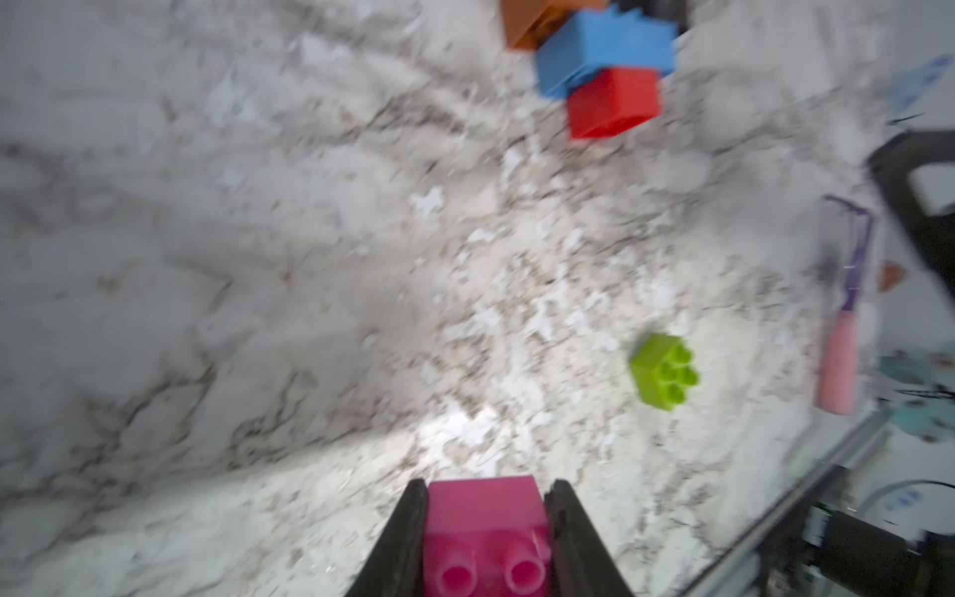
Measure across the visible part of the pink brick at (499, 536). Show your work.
Real span ~ 2.7 cm
Edge pixels: (425, 536), (548, 536)
Span in pixels = 548 - 425 = 123 px
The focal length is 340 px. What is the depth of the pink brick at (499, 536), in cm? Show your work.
Distance from the camera = focal length * real span / span in pixels = 340 * 2.7 / 123 = 7.5 cm
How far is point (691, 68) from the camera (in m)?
0.22
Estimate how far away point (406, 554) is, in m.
0.07
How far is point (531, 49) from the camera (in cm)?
15.8
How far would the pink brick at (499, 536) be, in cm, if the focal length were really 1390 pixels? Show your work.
Distance from the camera = focal length * real span / span in pixels = 1390 * 2.7 / 123 = 30.5 cm
